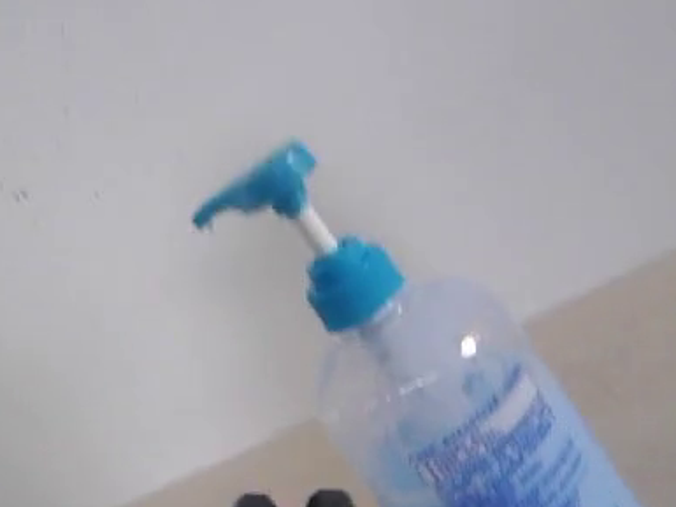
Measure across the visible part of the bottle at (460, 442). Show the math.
Physical span ≈ 6.9 cm
Opposite edges: (380, 500), (552, 377)
Span in the image = sqrt((552 - 380)^2 + (500 - 377)^2) = 211 px
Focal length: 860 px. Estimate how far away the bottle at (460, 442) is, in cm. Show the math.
Distance = focal length * physical span / span in the image = 860 * 6.9 / 211 = 28.1 cm
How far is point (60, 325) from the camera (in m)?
0.70
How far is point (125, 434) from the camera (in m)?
0.74
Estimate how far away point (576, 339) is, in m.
0.56
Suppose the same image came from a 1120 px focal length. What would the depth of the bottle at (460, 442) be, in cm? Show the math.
Distance = focal length * physical span / span in the image = 1120 * 6.9 / 211 = 36.6 cm
